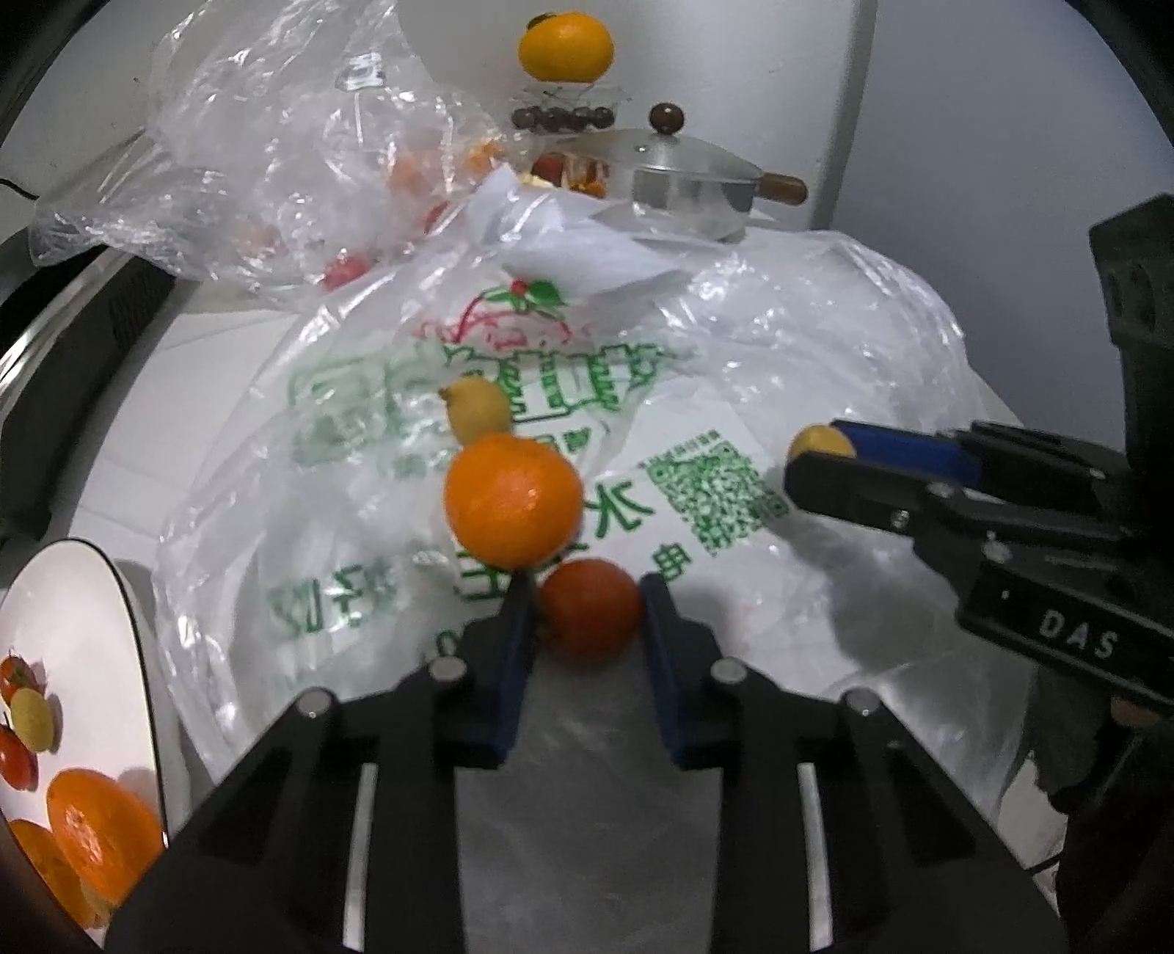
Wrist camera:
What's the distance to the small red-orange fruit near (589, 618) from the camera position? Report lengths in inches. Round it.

4 in

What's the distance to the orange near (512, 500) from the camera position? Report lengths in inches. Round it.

4 in

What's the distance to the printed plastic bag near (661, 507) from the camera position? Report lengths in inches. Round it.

6 in

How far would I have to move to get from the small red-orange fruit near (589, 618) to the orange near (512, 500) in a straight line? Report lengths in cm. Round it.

3 cm

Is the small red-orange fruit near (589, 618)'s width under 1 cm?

no

